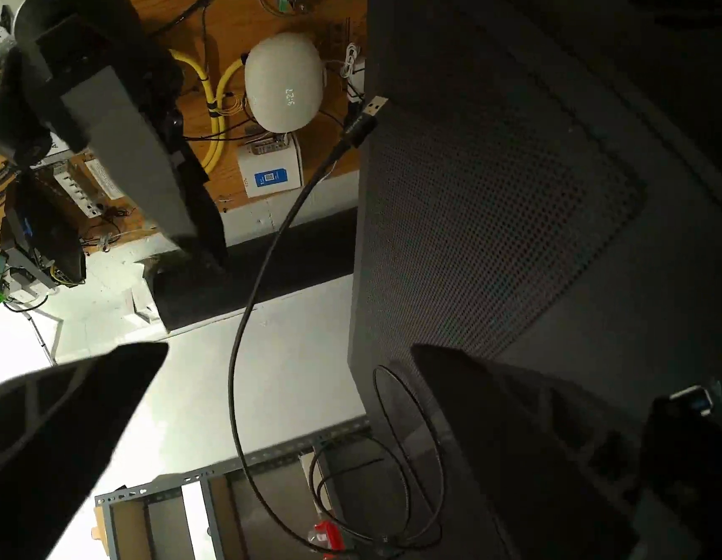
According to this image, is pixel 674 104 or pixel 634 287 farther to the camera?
pixel 634 287

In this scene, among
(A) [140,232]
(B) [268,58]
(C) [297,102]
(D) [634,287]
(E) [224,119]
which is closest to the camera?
(D) [634,287]

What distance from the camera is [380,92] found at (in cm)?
20.5

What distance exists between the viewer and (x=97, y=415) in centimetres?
7.8

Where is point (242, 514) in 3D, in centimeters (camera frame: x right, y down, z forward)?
(-42.6, 89.8, 147.9)

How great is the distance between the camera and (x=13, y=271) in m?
1.19

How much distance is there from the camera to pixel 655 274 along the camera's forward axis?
0.313 feet

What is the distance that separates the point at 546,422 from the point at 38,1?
276 mm

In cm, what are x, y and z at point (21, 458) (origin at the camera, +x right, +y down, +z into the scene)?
(-5.5, 3.1, 5.6)

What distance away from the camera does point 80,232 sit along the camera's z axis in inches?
49.44

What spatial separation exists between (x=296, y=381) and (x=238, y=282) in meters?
0.49

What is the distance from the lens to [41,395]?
68 mm

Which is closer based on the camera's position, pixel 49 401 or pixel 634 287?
pixel 49 401

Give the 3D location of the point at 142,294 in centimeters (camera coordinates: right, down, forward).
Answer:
(-89.0, 7.4, 156.2)

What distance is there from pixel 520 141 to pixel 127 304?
1.80 m

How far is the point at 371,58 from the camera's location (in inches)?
7.86

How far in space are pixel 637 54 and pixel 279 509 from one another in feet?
5.65

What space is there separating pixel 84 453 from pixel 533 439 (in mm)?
87

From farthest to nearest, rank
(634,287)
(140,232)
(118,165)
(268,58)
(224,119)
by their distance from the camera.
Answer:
(140,232) → (224,119) → (268,58) → (118,165) → (634,287)

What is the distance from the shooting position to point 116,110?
0.14 meters

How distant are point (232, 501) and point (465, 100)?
168.8 cm

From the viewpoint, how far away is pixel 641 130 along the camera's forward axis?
8.5 centimetres

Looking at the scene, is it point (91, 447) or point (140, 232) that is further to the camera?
point (140, 232)
